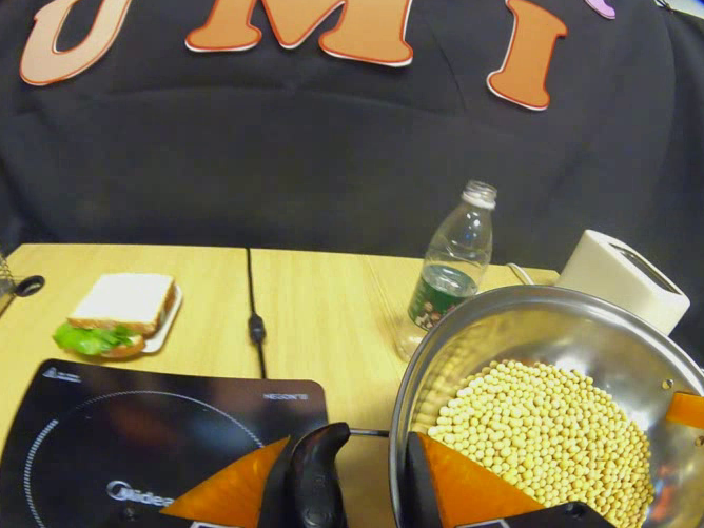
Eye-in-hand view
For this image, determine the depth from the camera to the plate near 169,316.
31.3 centimetres, roughly.
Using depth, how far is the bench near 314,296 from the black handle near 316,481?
Estimated: 32.6 centimetres.
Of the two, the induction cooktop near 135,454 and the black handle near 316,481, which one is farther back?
Probably the induction cooktop.
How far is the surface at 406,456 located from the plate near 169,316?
Best guess: 30.0 centimetres.
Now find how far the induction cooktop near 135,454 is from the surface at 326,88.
~53.7 centimetres
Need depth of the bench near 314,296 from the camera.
The depth is 41.4 centimetres.
